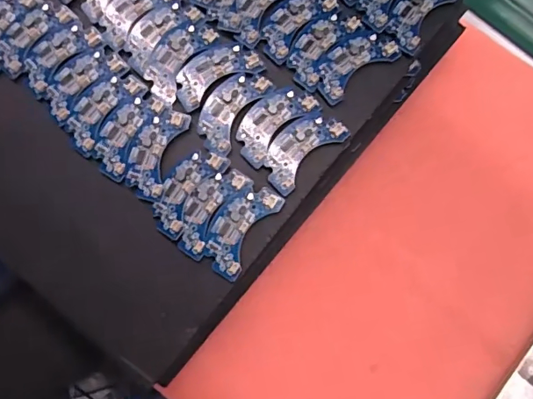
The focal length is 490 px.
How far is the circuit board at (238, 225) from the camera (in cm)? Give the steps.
Endpoints: (269, 187), (214, 271)
True span ≈ 6.7 cm
Span in the image = √((269 − 214)² + (271 − 187)²) = 100 px
Distance = focal length × true span ÷ span in the image = 490 × 6.7 ÷ 100 = 32.8 cm
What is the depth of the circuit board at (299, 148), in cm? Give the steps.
Endpoints: (268, 182), (334, 118)
True span ≈ 6.4 cm
Span in the image = √((334 − 268)² + (182 − 118)²) = 92 px
Distance = focal length × true span ÷ span in the image = 490 × 6.4 ÷ 92 = 34.1 cm
